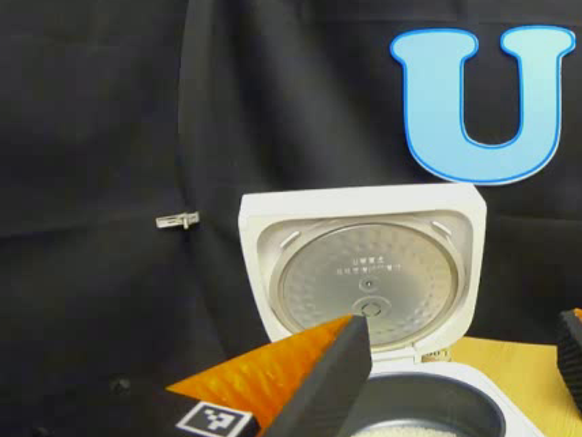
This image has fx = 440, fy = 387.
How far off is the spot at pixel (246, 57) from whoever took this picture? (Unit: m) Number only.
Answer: 0.89
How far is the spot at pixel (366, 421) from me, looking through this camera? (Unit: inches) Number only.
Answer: 20
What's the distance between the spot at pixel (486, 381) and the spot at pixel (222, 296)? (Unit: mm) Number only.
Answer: 743
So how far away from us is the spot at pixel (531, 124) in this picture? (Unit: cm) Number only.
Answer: 62
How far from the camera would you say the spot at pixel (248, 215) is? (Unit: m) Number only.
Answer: 0.40
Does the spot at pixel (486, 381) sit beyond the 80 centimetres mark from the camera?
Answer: No.
